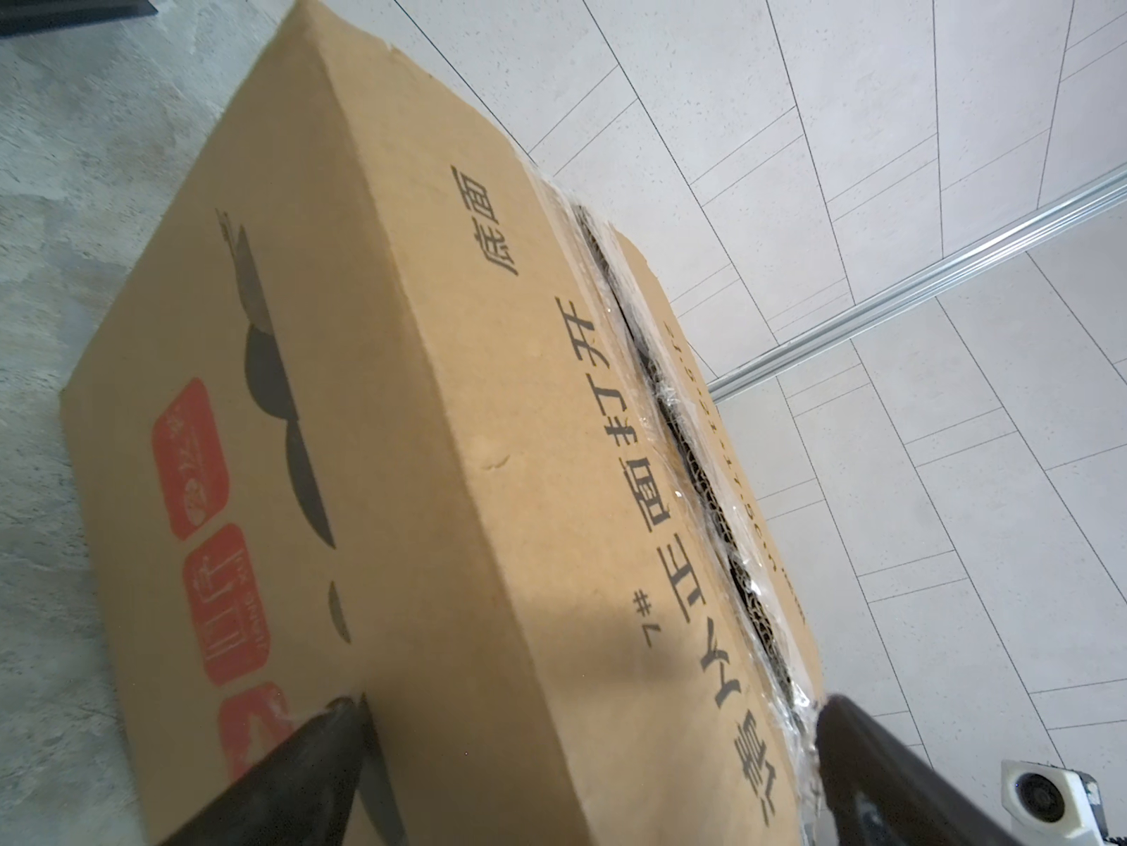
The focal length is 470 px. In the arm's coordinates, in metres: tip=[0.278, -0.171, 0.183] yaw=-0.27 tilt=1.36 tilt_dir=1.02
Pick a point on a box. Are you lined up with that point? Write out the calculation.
Box: at (446, 440)
Where the gripper would land if lowered vertically: (585, 723)
Offset right in the image ~ -0.048 m
Offset up in the image ~ 0.032 m
Image right, in the arm's axes = (cos(yaw), sin(yaw)) = (cos(-0.27), sin(-0.27)) = (0.964, -0.267)
Image up, in the arm's axes = (-sin(yaw), cos(yaw)) = (0.267, 0.964)
Move = offset right * image right + offset up * image up = -0.048 * (0.964, -0.267) + 0.032 * (0.267, 0.964) = (-0.038, 0.044) m
New position = tip + move = (0.278, -0.171) + (-0.038, 0.044) = (0.240, -0.127) m
Distance to move = sqrt((-0.038)**2 + 0.044**2) = 0.058 m
Lined up (within 0.02 m)? 0.058 >= 0.02, so no
